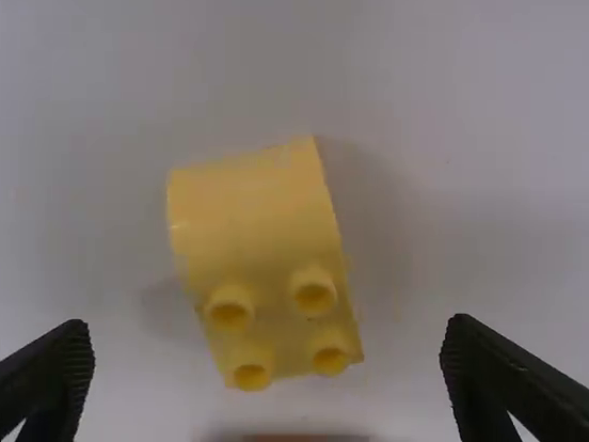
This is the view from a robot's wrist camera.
Query: I'd like to know the width of the yellow block at (263, 239). Roughly is fine.
Result: 3 centimetres
Query: Along whichever side is longest, how long is the yellow block at (263, 239)? Roughly is fine.
Result: 5 centimetres
